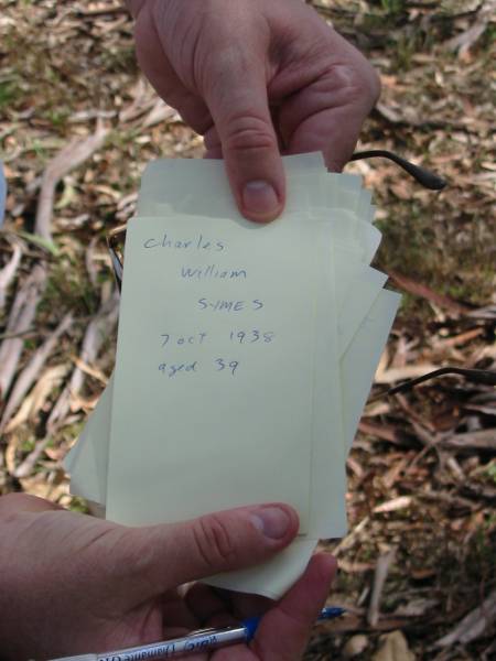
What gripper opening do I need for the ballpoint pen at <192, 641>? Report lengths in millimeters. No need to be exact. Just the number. 8
